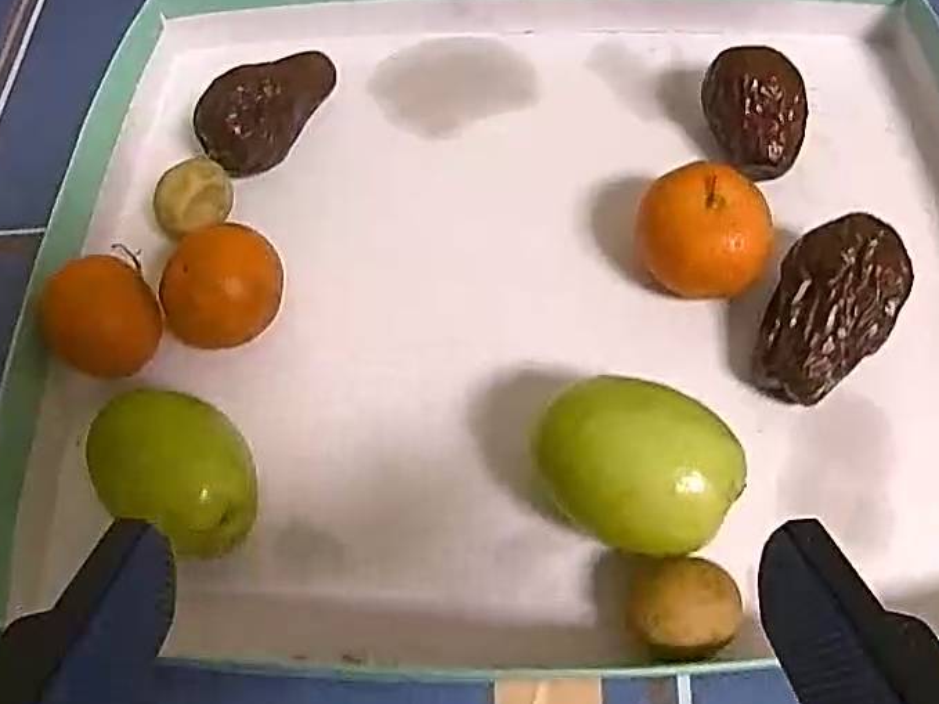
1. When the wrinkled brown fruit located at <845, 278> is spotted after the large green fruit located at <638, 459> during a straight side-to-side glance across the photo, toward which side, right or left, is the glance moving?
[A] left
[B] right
B
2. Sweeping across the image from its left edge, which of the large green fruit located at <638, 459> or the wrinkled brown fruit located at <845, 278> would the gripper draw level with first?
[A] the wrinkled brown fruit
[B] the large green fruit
B
